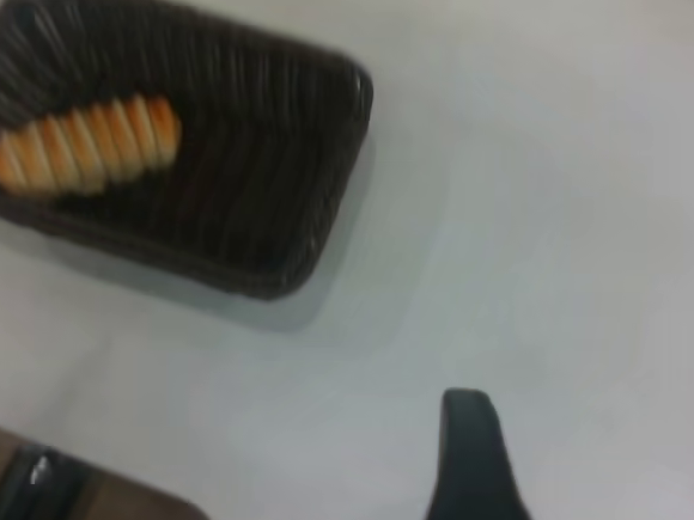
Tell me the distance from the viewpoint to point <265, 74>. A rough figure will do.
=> 0.58 meters.
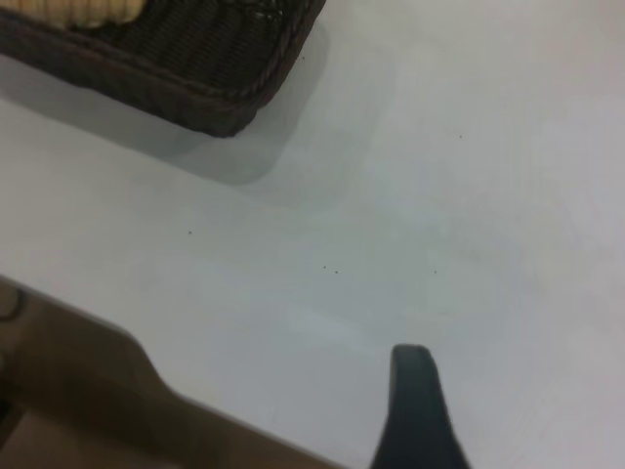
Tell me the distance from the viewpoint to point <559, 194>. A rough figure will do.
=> 0.51 meters.
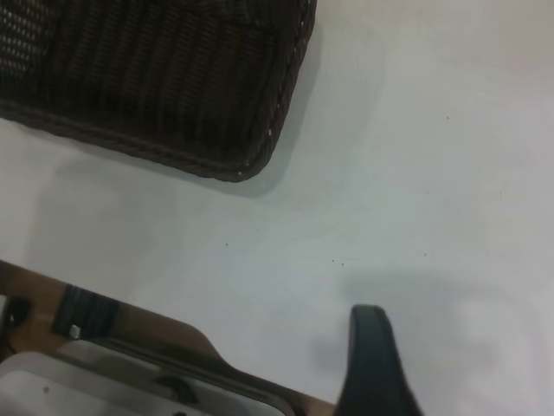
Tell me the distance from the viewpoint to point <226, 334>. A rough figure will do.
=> 0.52 meters.
